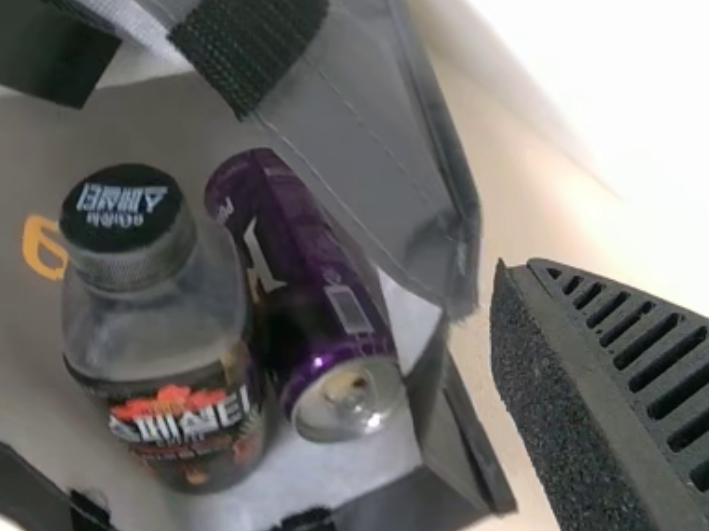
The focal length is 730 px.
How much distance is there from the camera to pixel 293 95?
0.589ft

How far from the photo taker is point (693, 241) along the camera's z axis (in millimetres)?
406

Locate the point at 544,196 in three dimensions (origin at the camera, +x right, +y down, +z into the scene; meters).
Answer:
(0.110, -0.040, 0.434)

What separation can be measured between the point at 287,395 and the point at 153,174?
0.363ft

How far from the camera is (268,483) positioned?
33.0 cm

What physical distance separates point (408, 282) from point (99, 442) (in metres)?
0.173

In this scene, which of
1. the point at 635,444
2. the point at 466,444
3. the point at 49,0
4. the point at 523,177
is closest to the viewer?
the point at 635,444

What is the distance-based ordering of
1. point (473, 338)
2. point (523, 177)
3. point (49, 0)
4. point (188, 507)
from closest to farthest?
point (49, 0) < point (188, 507) < point (473, 338) < point (523, 177)

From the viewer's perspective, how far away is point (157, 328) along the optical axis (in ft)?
0.778

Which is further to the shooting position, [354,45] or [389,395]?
[389,395]

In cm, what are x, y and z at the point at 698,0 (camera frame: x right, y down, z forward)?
(15.3, -11.8, 33.3)

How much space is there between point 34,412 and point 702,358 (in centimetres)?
24.7

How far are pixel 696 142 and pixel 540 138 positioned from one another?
0.107 m

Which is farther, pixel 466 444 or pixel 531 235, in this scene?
pixel 531 235

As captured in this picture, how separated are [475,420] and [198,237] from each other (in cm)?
13.2

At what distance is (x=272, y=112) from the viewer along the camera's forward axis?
0.175 metres

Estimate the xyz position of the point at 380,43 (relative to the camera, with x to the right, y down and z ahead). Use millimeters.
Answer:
(7, -64, 210)

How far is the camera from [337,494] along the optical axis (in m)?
0.323

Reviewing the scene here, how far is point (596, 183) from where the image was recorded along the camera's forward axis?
440mm

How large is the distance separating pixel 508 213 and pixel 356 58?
247mm

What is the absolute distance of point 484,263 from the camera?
406 mm

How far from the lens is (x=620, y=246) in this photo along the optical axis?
1.354 feet

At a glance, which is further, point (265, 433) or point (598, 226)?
point (598, 226)
